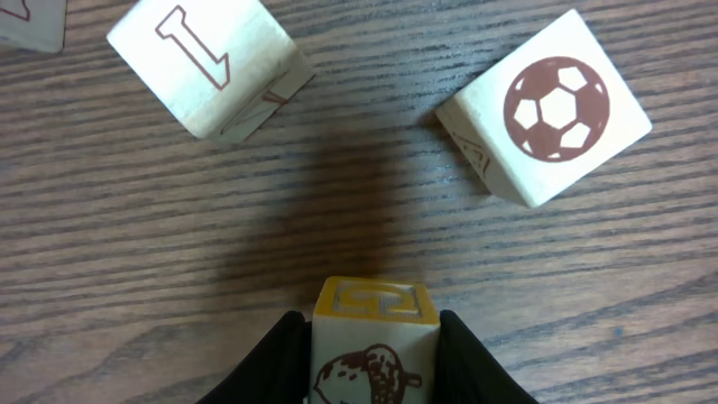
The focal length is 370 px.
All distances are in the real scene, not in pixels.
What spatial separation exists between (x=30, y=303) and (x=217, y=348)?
64 millimetres

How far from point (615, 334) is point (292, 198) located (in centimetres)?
10.7

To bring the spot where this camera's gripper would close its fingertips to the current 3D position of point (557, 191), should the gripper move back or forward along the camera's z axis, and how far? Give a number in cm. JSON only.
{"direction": "back", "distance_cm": 1.8}

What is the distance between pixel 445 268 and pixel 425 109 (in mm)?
48

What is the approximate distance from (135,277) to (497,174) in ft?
0.374

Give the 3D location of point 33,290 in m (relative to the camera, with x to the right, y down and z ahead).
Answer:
(-0.108, 0.029, 0.119)

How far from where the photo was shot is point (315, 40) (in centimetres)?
10.5

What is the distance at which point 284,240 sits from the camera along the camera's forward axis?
113 millimetres

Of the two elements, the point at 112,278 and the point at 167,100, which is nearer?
the point at 167,100

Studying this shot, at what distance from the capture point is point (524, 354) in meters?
0.113

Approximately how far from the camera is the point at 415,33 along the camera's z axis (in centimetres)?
10.3

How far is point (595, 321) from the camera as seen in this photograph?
4.35 inches

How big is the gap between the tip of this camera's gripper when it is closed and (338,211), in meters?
0.035

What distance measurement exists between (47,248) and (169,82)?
0.273 feet

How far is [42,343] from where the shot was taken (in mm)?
122

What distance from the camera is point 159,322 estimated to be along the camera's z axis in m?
0.118

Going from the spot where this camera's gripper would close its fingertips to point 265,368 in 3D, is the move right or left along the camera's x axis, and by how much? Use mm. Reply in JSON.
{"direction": "left", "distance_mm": 17}

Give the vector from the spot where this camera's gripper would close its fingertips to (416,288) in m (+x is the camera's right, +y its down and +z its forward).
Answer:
(0.016, -0.010, 0.004)

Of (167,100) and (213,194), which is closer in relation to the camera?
(167,100)

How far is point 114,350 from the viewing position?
0.396 feet

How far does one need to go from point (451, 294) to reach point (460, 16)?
0.081m

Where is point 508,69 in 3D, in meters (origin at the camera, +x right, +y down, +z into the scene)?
(0.030, -0.027, 0.074)

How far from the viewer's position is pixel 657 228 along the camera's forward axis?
0.348ft

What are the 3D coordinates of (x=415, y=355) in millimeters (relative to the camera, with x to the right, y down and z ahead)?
(12, 33, 79)

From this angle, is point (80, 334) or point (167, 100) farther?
point (80, 334)
